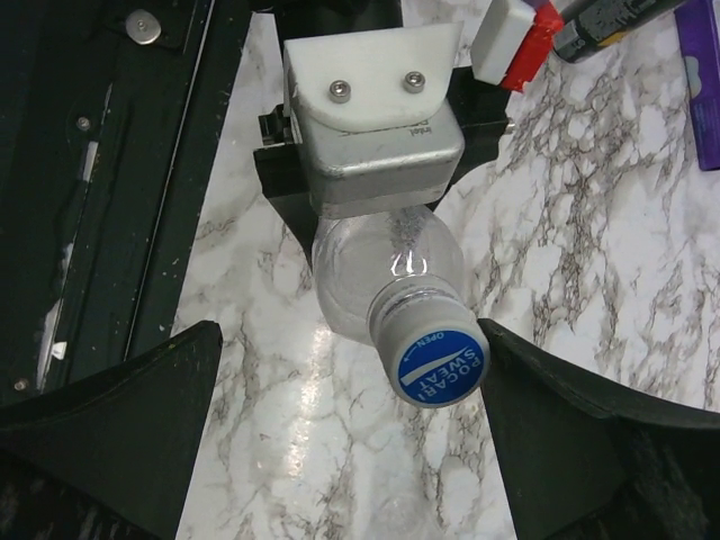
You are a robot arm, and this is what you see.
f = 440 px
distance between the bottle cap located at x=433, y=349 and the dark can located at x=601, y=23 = 43.0 cm.
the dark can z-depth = 40.3 cm.
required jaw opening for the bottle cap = 2.8 cm.
